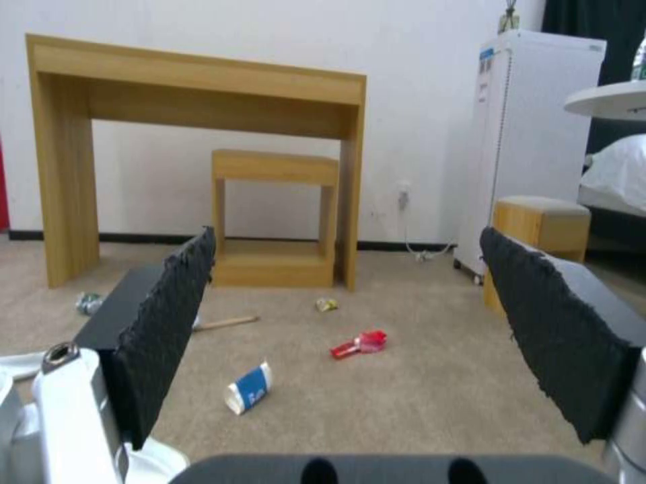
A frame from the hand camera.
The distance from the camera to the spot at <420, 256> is 218 centimeters.
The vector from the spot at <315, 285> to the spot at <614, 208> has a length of 212 centimeters.
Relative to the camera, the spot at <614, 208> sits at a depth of 217 centimeters.
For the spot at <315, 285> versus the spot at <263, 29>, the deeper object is the spot at <263, 29>.
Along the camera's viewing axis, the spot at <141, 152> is 198 centimeters out.
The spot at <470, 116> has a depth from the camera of 227 centimeters.
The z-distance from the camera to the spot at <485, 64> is 181 centimeters.
